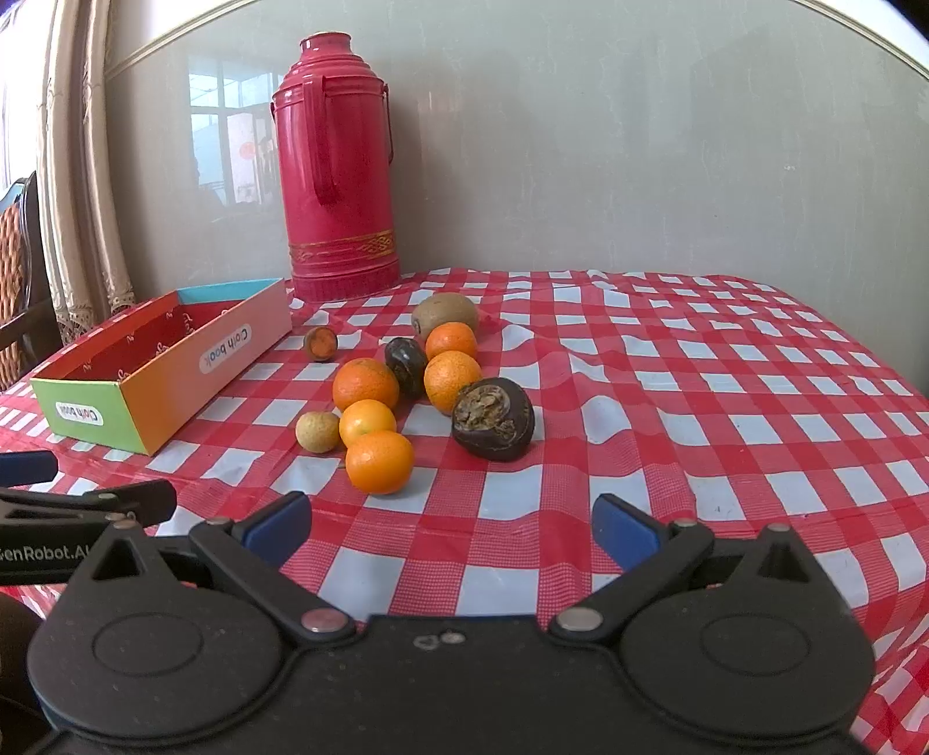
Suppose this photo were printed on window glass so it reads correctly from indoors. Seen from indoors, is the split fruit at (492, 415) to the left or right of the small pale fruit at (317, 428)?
right
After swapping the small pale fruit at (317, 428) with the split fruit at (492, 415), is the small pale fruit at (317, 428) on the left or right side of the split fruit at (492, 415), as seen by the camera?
right
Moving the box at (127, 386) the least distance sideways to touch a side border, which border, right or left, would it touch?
left
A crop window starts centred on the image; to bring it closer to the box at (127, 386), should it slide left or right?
left
